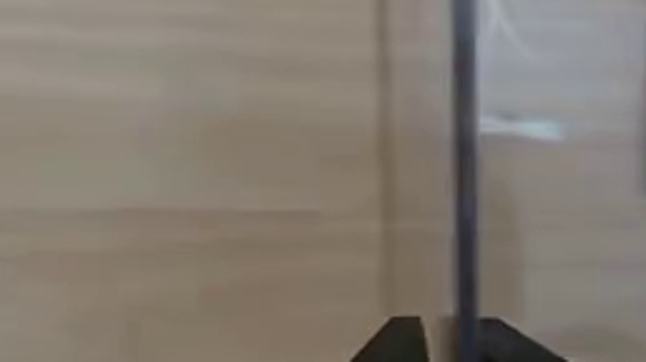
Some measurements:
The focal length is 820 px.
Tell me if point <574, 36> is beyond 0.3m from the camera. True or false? false
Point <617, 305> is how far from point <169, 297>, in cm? 9.8cm
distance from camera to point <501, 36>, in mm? 169mm
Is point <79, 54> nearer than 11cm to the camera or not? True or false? false
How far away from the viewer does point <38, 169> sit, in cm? 16.4cm
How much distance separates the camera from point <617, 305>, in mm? 178mm
